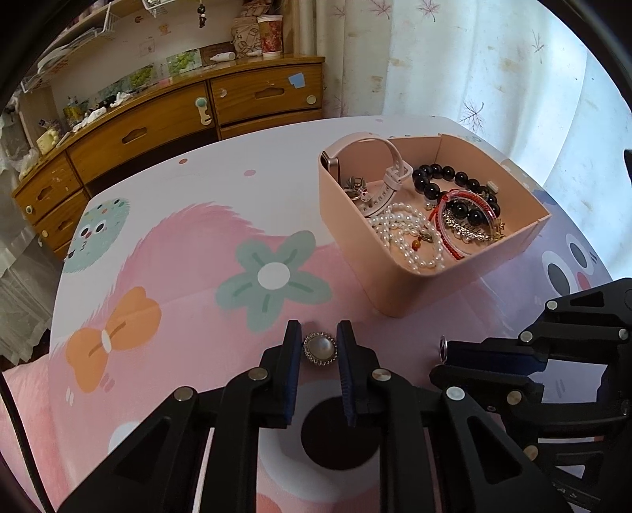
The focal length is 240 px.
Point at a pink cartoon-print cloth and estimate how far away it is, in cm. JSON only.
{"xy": [198, 276], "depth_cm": 15.6}
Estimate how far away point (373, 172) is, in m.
0.202
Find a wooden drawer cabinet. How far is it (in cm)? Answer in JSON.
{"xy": [166, 126], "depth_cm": 50.6}
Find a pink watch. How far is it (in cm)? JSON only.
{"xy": [369, 166], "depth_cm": 19.5}
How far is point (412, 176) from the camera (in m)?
0.209
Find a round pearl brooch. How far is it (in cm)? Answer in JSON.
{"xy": [319, 348], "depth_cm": 12.3}
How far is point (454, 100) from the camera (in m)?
0.342
